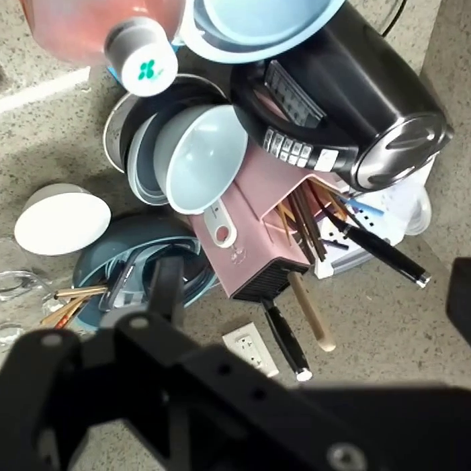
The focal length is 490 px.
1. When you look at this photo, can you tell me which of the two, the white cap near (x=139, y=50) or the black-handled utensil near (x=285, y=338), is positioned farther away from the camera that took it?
the black-handled utensil
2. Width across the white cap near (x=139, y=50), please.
1.2 inches
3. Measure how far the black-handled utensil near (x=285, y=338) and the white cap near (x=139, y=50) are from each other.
21.2 inches
